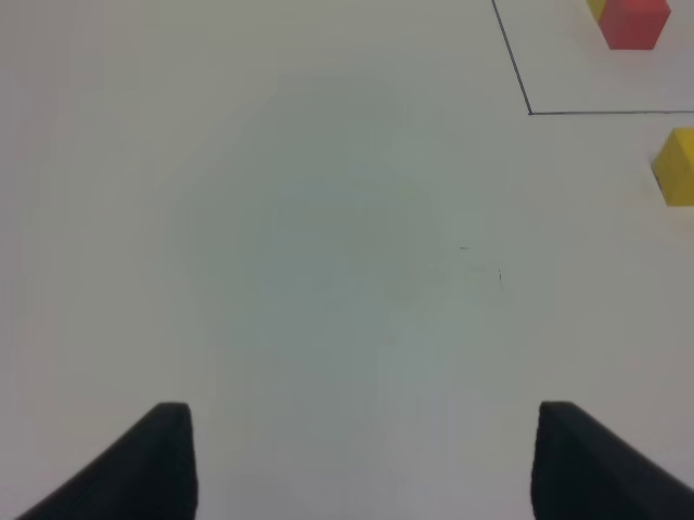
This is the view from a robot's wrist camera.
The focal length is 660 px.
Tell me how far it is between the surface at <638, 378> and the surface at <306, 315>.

195 mm

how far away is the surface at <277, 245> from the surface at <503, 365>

160 mm

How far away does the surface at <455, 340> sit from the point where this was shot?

392 mm

